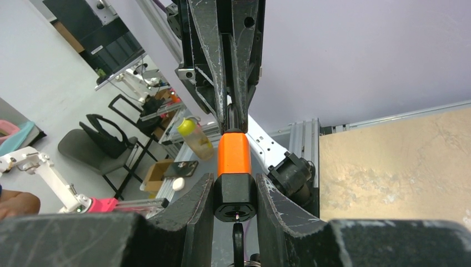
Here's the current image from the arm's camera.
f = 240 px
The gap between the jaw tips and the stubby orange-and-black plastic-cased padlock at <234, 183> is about 1.0 inches.
